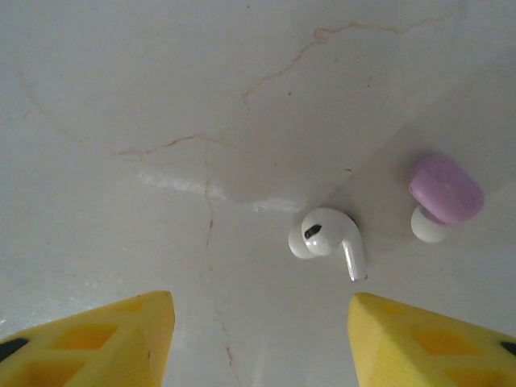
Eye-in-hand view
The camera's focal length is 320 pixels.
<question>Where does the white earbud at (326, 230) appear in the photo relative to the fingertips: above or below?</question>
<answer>In the photo, the white earbud at (326, 230) is above the fingertips.</answer>
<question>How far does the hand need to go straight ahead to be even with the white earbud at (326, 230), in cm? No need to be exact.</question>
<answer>I'd say 3 centimetres.</answer>
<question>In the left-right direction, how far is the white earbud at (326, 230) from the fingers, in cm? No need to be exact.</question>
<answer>Around 2 centimetres to the right.</answer>
